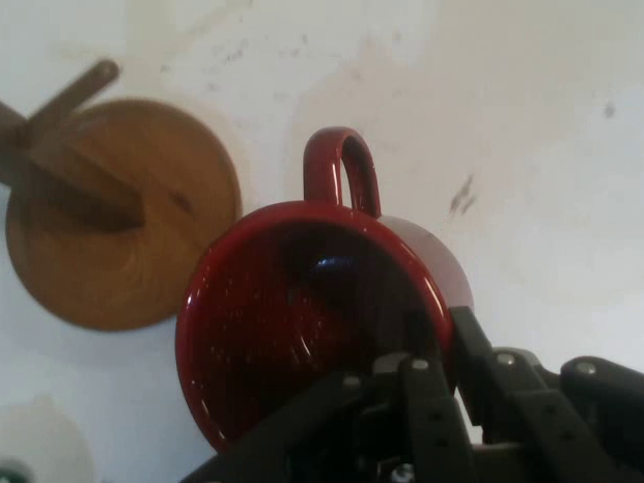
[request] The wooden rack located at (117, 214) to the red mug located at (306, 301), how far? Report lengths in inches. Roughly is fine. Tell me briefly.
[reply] ~6 inches
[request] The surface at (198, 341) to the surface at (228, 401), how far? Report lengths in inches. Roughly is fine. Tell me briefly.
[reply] ~1 inch
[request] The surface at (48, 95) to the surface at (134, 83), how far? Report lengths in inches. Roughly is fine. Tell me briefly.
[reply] ~2 inches
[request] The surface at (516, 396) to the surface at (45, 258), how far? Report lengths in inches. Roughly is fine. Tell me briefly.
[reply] ~14 inches
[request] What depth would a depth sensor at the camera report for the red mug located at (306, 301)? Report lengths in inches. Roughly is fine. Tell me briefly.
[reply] Maybe 10 inches.
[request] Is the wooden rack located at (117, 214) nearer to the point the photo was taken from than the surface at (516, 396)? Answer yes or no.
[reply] No
